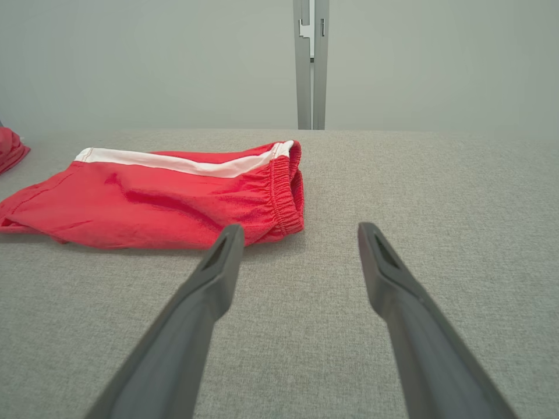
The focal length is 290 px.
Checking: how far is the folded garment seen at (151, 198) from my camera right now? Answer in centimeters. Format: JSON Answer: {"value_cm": 28.2}
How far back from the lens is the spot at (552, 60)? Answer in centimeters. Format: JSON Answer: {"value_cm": 61.4}
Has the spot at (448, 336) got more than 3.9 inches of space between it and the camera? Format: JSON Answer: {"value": false}
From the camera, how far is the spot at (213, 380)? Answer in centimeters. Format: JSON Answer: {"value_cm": 18.6}
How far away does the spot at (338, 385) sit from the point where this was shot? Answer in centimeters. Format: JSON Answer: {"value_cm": 17.8}
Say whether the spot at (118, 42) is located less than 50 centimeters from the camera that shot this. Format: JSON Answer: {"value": false}
